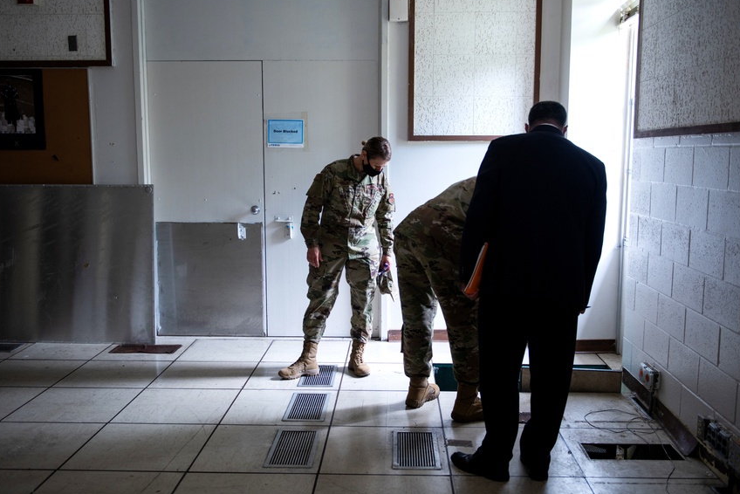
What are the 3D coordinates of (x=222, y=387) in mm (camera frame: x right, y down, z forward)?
(-845, 805, 3842)

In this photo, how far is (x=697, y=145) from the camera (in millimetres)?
2841

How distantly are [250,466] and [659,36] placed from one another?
9.00 feet

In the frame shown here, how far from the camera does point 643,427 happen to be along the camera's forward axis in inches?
126

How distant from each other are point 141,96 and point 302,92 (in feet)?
3.69

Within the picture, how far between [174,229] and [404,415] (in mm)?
2377

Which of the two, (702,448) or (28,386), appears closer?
(702,448)

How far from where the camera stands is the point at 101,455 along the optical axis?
9.68ft

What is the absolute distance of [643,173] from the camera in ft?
11.3

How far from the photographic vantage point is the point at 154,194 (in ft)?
15.8

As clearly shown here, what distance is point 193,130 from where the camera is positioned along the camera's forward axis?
15.6 ft

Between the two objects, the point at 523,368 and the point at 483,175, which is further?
the point at 523,368

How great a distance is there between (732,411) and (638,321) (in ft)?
3.26

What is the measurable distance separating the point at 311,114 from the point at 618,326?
2.57 m

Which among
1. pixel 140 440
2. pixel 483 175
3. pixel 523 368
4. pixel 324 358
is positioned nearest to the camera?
pixel 483 175

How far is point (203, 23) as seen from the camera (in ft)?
15.3

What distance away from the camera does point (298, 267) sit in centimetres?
483

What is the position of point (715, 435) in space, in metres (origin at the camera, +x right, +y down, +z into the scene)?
(1.35, 0.74, 2.61)

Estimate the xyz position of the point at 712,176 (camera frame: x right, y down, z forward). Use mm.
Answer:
(1396, -286, 2715)

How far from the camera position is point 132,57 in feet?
15.3

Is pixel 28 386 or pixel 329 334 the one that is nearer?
pixel 28 386

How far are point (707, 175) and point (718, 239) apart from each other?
28 cm

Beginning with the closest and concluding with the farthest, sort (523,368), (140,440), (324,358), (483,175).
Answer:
(483,175), (140,440), (523,368), (324,358)
